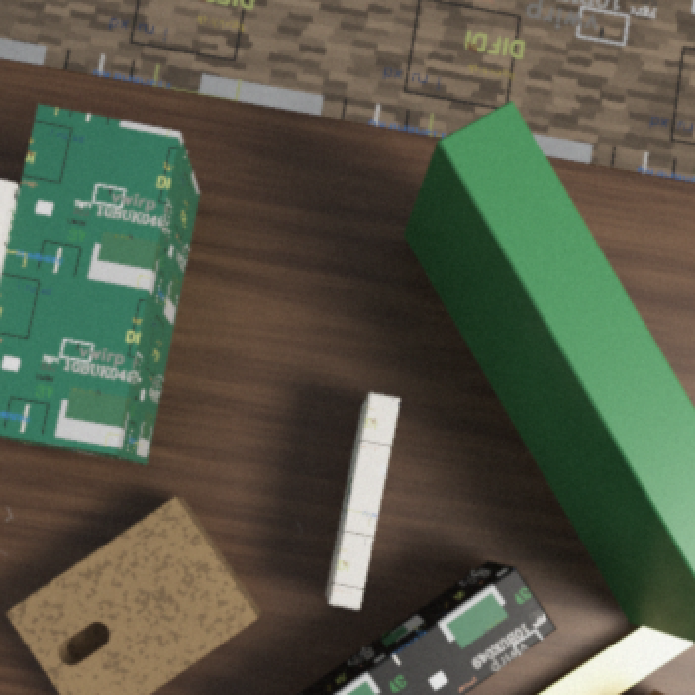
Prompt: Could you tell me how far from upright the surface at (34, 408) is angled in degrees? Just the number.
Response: 90

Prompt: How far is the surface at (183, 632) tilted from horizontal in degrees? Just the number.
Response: 0

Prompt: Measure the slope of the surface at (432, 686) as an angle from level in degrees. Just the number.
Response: 0

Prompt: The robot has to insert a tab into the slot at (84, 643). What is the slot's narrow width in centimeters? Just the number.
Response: 1.1

